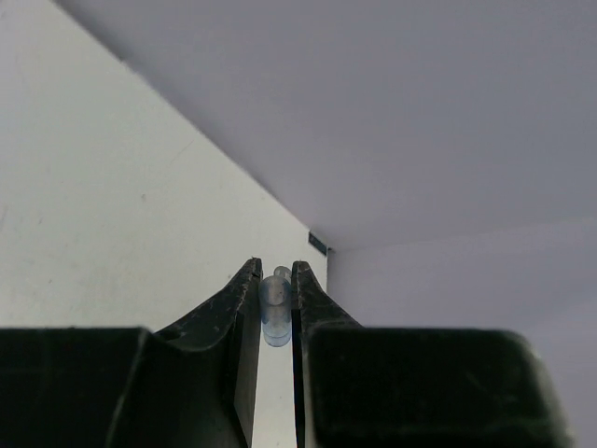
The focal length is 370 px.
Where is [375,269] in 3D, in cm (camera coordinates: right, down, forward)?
(22.7, 11.3, 98.9)

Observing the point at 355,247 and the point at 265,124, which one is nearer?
the point at 265,124

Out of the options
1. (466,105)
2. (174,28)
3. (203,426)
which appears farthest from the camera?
(466,105)

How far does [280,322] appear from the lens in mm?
132

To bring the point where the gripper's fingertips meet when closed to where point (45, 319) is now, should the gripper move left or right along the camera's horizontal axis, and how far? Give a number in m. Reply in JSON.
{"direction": "left", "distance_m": 0.247}

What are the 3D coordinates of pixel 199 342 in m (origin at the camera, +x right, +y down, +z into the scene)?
(-0.017, 0.021, 0.068)

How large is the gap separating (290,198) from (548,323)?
1.971ft

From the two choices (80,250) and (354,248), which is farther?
(354,248)

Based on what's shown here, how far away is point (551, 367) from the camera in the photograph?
72.2cm

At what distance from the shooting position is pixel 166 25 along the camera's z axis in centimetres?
45.8

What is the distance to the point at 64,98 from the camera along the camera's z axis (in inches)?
16.95

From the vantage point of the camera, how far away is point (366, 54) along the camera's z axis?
1.555ft

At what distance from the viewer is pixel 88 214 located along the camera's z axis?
0.43 metres

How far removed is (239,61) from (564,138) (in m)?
0.52

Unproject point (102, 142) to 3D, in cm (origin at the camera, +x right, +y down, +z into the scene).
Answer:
(-24.1, -10.9, 46.3)

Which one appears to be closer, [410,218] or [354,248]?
[410,218]

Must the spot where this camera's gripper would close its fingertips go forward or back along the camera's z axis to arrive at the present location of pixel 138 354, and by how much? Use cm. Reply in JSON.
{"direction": "back", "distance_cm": 11.1}

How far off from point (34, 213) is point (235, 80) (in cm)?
31.1

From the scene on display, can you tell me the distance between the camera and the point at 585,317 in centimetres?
72.7

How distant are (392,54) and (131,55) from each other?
0.35 m

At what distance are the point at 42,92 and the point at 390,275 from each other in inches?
32.38

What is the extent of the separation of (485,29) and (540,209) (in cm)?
49.9

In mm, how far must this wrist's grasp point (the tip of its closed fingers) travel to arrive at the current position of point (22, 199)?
354

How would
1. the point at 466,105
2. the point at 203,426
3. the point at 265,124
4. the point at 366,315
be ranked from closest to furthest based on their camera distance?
the point at 203,426 < the point at 466,105 < the point at 265,124 < the point at 366,315

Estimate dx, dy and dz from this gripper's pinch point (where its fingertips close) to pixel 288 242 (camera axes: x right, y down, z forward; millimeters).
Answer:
(-1, 17, 689)

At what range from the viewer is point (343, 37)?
1.490ft

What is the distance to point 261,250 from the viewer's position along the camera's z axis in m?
0.74
